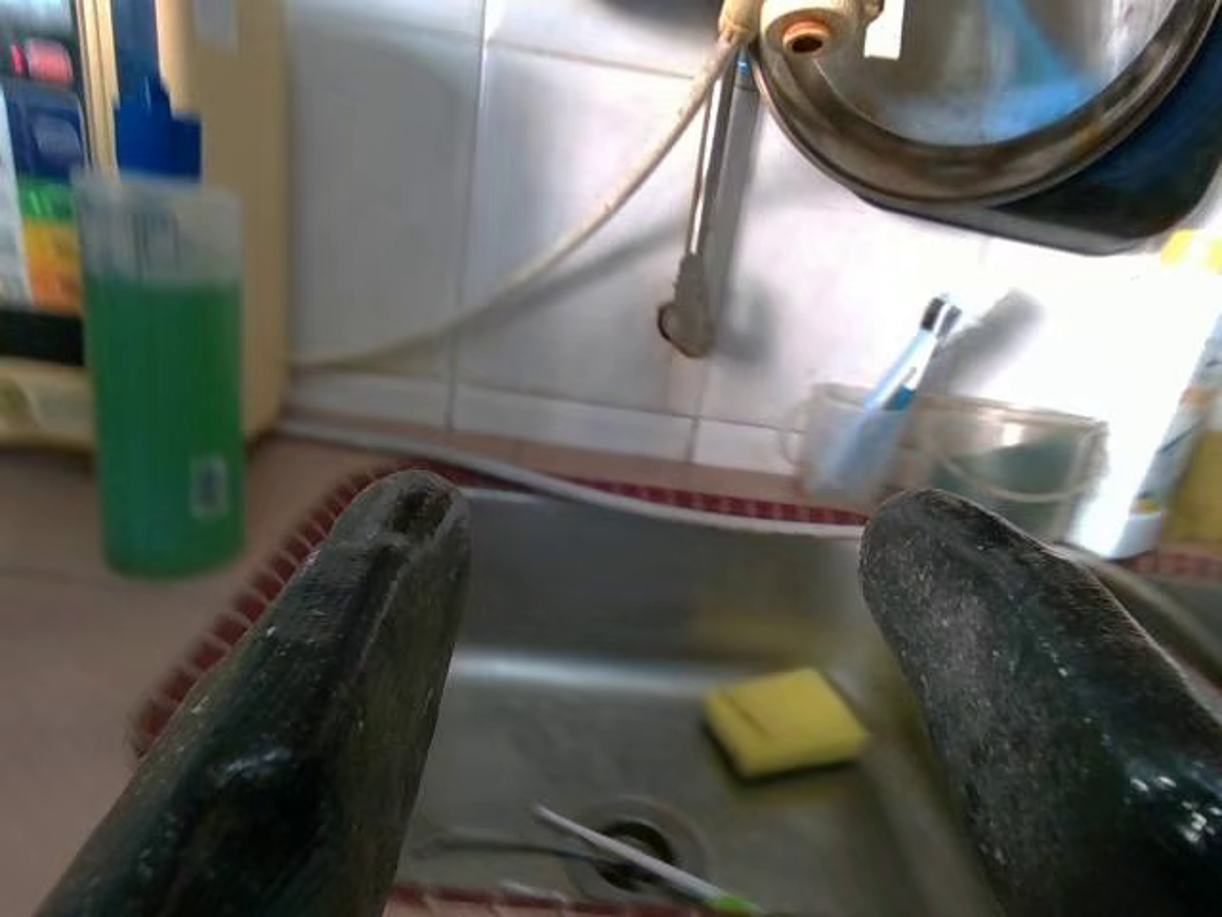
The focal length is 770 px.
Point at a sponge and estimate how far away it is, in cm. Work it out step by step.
Pixel: (783, 721)
Edge pixels: (773, 673), (794, 774)
Span in pixels = √((794 - 773)² + (774 - 673)²) = 103 px
True span ≈ 7.2 cm
Depth = focal length · true span / span in pixels = 770 · 7.2 / 103 = 53.8 cm
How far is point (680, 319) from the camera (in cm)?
50.5
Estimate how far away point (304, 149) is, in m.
0.519
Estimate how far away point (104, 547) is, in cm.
34.2
